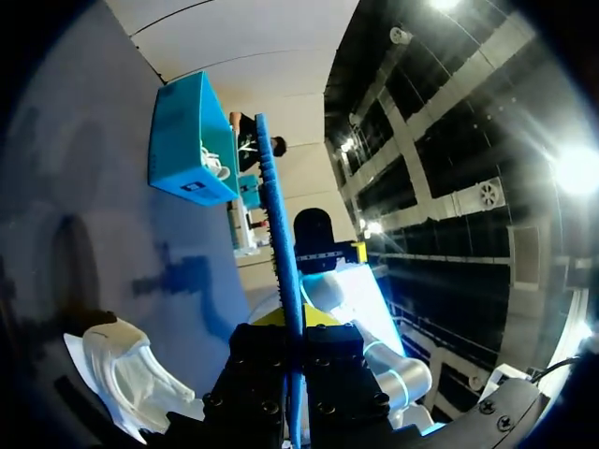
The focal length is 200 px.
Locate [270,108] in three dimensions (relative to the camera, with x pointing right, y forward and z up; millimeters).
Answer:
(-343, 2108, 1500)

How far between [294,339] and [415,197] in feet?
16.52

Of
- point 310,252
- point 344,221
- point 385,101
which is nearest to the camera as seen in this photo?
point 310,252

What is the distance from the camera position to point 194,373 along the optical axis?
0.32 m

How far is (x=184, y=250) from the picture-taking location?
0.47 meters

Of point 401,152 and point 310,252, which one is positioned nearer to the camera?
point 310,252

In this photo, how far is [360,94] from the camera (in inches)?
188.82

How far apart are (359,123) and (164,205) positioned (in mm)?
6164

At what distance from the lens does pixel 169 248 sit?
0.40 metres

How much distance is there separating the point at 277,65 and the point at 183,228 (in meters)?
1.97

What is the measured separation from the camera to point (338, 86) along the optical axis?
14.668 ft

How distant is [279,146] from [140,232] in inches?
68.74

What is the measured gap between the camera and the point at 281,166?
8.755ft

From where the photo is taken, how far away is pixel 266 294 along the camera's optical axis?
7.031 feet

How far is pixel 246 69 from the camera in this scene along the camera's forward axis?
1466 millimetres

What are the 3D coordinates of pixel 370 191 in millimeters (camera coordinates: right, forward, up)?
(2208, 5686, 1153)

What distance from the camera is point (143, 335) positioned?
13.1cm

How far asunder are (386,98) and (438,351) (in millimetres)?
6901

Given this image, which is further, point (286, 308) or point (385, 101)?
point (385, 101)

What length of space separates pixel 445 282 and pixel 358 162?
14.214 ft

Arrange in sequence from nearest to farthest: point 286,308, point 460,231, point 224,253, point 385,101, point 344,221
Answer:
point 286,308, point 224,253, point 344,221, point 460,231, point 385,101

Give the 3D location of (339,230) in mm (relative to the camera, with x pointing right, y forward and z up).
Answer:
(507, 2386, -18)

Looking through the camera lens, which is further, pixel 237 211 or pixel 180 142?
pixel 237 211
